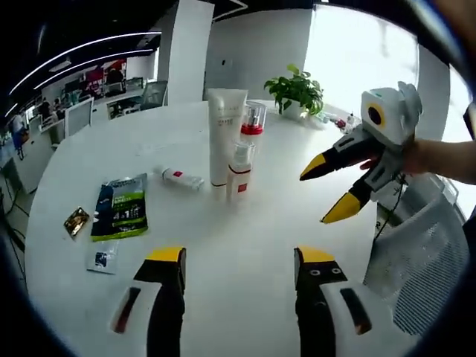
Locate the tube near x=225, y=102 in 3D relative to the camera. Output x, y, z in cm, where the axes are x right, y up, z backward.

(-2.0, 10.0, -19.0)

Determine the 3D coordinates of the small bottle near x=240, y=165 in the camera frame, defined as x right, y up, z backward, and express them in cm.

(-0.1, 1.7, -21.3)

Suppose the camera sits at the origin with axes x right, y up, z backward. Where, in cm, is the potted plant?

(34.0, 49.4, -79.3)

